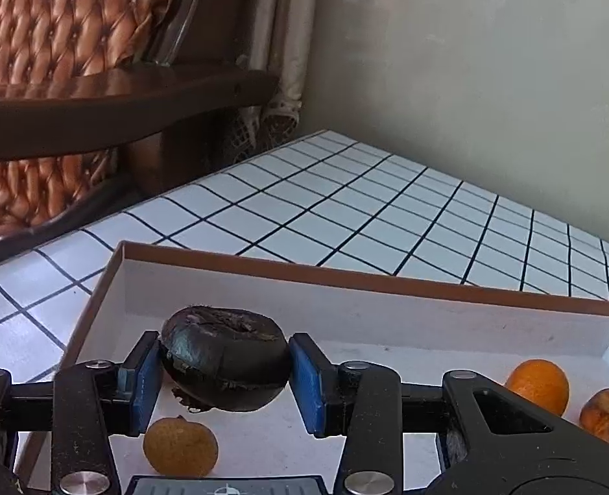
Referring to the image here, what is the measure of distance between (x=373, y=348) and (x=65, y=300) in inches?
6.93

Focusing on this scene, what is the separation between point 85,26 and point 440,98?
0.454 m

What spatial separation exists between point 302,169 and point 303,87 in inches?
8.75

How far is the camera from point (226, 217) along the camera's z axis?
1.218 ft

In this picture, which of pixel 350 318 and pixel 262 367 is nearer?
pixel 262 367

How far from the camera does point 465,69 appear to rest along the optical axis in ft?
1.812

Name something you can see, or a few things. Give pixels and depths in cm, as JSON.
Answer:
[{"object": "shallow white box", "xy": [423, 318], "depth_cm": 26.2}, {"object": "small tan fruit", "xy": [181, 446], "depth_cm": 16.3}, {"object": "brown rotten fruit", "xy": [608, 416], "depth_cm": 21.9}]

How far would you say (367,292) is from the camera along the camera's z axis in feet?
0.822

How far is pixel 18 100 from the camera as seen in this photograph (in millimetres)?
286

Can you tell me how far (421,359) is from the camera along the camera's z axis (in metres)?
0.265

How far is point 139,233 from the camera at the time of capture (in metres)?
0.324

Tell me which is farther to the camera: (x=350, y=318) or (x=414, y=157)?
(x=414, y=157)

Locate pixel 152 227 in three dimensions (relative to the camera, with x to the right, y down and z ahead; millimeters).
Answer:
(-109, -14, 334)

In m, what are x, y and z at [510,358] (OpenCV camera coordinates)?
(0.130, 0.068, 0.277)

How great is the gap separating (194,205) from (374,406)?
31.3 centimetres

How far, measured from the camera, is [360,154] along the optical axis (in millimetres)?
567

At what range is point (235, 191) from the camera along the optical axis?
41.5 cm

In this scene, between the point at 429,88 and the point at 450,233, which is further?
the point at 429,88
